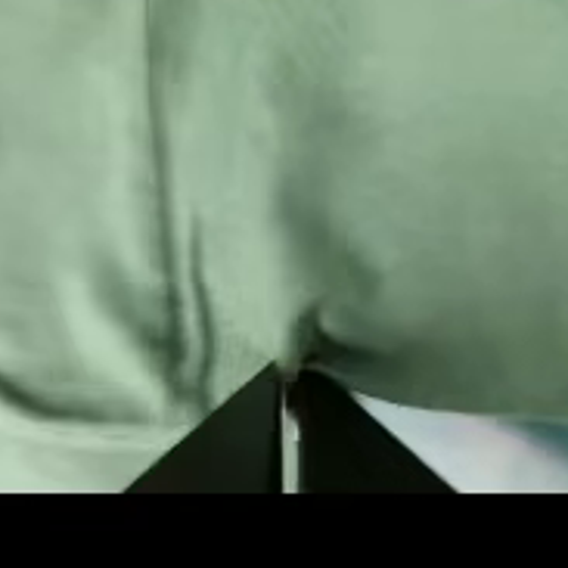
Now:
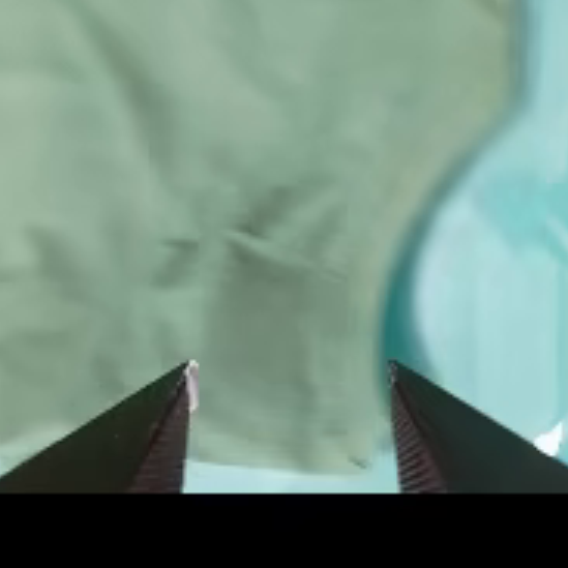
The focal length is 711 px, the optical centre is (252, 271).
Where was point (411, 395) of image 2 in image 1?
on the gripper
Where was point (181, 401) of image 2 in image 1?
on the gripper
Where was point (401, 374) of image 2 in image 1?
on the gripper
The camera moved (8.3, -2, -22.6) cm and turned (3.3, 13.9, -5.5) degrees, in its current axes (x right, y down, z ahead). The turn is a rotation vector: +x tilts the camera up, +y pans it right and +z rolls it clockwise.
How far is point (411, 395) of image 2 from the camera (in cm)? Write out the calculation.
Match in image 1: it moves with the camera, so can't triangulate
Estimated depth ≈ 14.9 cm
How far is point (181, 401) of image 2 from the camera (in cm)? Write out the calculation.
Match in image 1: it moves with the camera, so can't triangulate
Estimated depth ≈ 14.6 cm
